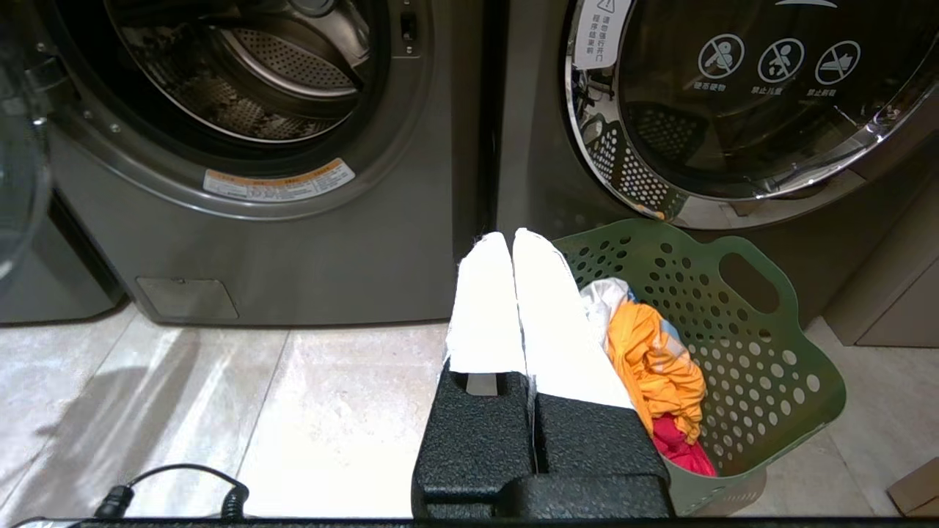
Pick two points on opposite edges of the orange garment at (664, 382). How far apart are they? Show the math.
True size ≈ 26.0 cm
Opposite edges: (623, 303), (695, 441)
Size in the image = √((695 - 623)² + (441 - 303)²) = 156 px
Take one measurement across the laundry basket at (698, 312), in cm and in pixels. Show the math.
True size ≈ 37.1 cm
Opposite edges: (658, 222), (767, 464)
Size in the image = √((767 - 658)² + (464 - 222)²) = 265 px
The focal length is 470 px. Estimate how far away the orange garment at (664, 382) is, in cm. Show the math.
Depth = focal length · true size / size in the image = 470 · 26.0 / 156 = 78.3 cm
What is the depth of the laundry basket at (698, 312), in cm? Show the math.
Depth = focal length · true size / size in the image = 470 · 37.1 / 265 = 65.8 cm
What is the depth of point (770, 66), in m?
0.588
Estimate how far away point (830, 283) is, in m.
0.869
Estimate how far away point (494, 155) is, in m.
0.721
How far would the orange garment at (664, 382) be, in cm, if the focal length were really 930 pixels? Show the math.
Depth = focal length · true size / size in the image = 930 · 26.0 / 156 = 155.0 cm
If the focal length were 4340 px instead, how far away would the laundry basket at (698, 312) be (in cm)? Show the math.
Depth = focal length · true size / size in the image = 4340 · 37.1 / 265 = 607.6 cm
